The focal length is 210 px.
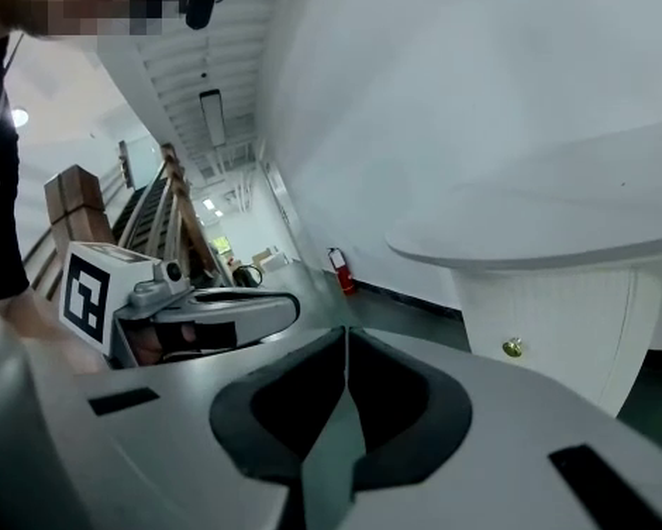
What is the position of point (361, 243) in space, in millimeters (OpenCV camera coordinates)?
(239, -170, 1665)

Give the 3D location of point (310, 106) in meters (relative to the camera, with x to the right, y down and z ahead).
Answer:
(-0.172, -1.167, 1.309)

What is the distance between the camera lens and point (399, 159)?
892 mm

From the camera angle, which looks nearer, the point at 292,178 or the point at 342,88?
the point at 342,88

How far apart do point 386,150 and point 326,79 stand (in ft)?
2.143

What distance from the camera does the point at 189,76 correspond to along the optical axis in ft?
4.947

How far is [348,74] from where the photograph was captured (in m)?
0.836

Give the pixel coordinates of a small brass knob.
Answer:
[511, 350]

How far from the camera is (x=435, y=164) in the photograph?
0.730m

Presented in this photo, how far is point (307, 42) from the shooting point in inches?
36.65

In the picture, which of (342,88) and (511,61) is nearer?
(511,61)

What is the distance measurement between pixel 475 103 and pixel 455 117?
92 mm

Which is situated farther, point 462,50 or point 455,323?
point 455,323

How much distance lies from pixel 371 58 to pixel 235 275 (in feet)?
12.869

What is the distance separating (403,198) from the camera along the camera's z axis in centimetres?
100.6

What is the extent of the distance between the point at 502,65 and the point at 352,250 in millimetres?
1633

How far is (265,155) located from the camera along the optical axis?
318.9 cm

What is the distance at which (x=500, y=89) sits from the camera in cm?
36.8
